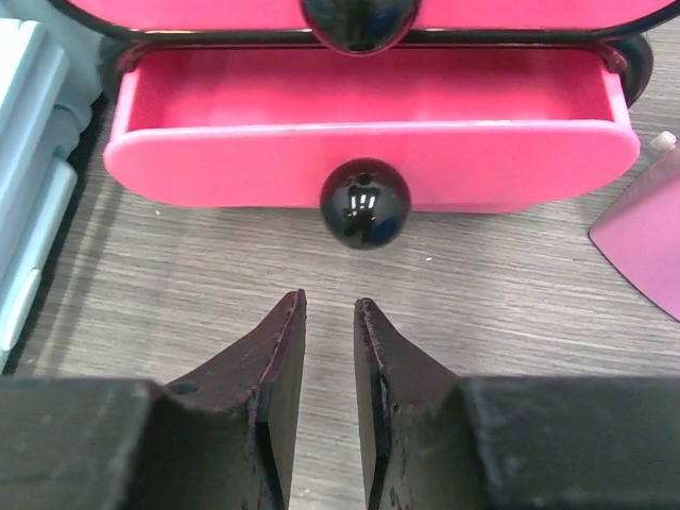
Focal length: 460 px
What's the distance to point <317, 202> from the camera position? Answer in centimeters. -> The depth is 17.8 centimetres.
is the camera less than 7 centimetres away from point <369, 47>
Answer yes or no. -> no
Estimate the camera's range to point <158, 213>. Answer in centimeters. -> The depth is 26.1 centimetres.
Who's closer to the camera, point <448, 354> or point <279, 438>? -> Point <279, 438> is in front.
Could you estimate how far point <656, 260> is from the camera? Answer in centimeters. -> 21.5 centimetres or so.
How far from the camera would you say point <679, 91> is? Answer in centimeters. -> Somewhere near 27.4 centimetres.
